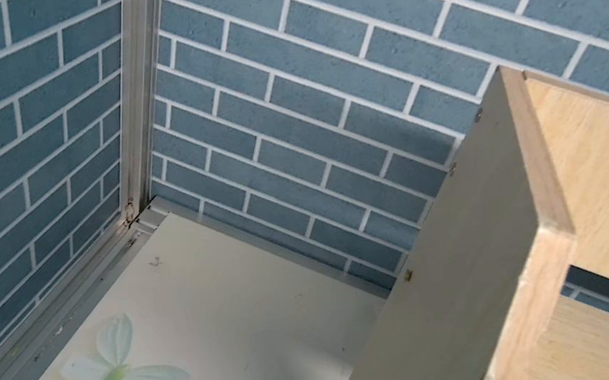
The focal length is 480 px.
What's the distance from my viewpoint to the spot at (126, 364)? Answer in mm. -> 480 millimeters.
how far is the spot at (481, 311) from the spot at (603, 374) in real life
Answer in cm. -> 15.8 centimeters.
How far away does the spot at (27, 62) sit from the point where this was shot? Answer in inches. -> 15.6 inches.
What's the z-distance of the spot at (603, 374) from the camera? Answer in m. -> 0.278 meters.
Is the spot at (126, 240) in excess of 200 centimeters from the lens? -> No.
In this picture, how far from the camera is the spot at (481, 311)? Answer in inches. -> 6.7 inches.
